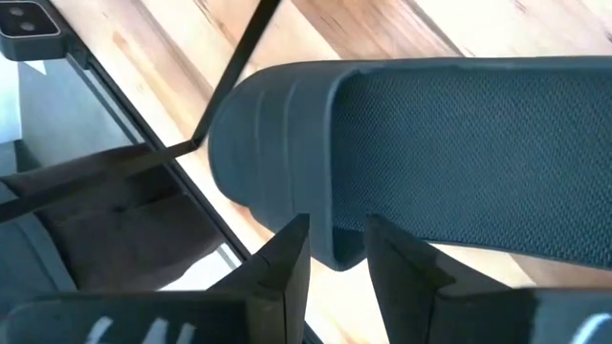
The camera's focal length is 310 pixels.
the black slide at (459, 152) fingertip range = 7 cm
